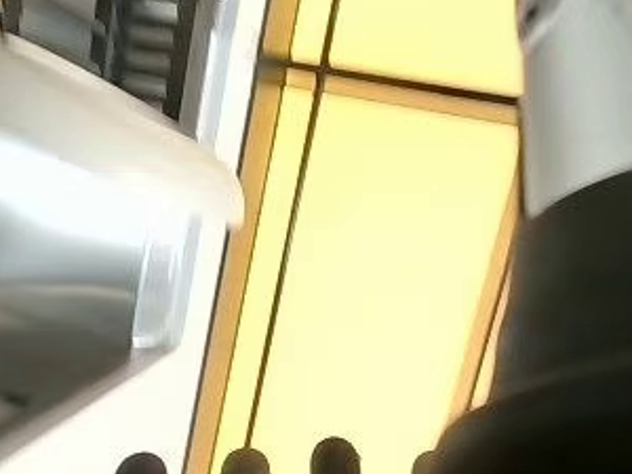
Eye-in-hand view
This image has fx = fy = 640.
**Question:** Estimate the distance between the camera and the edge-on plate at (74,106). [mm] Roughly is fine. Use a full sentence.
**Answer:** In camera coordinates, the edge-on plate at (74,106) has a depth of 295 millimeters.

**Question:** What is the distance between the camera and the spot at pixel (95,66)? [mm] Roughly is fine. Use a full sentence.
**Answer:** The scene depth at the spot at pixel (95,66) is 464 millimeters.

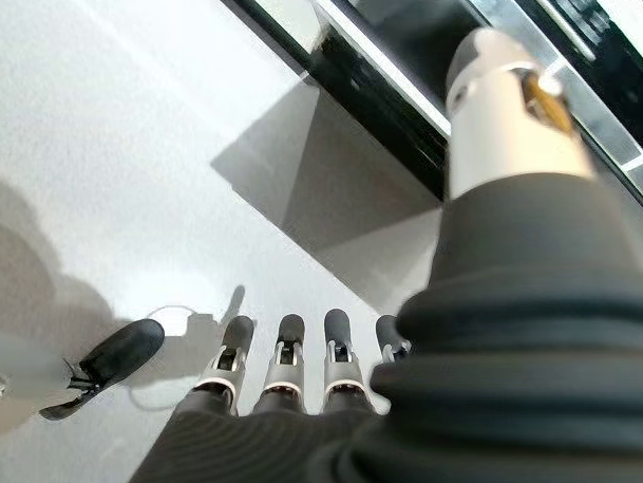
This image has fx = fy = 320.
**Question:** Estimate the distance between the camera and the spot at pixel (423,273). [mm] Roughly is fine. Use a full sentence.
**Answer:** In camera coordinates, the spot at pixel (423,273) has a depth of 777 millimeters.

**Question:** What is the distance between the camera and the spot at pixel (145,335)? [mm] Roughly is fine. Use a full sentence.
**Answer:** The scene depth at the spot at pixel (145,335) is 522 millimeters.

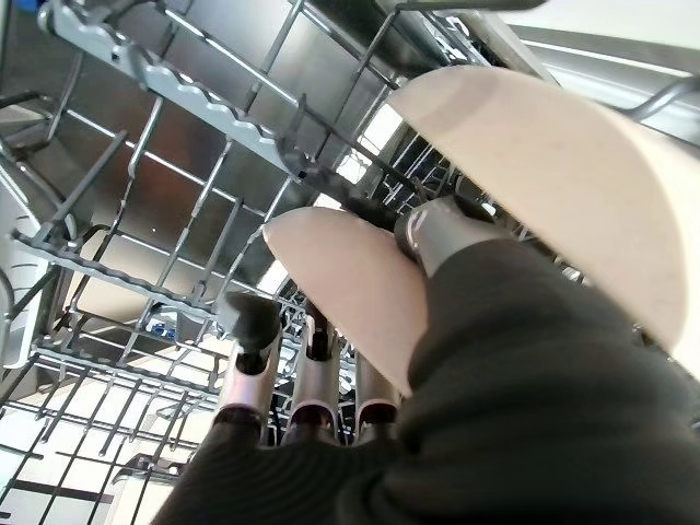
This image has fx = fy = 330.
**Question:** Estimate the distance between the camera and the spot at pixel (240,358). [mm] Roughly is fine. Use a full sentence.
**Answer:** In camera coordinates, the spot at pixel (240,358) has a depth of 102 millimeters.

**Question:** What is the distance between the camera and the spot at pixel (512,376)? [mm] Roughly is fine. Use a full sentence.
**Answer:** The scene depth at the spot at pixel (512,376) is 49 millimeters.

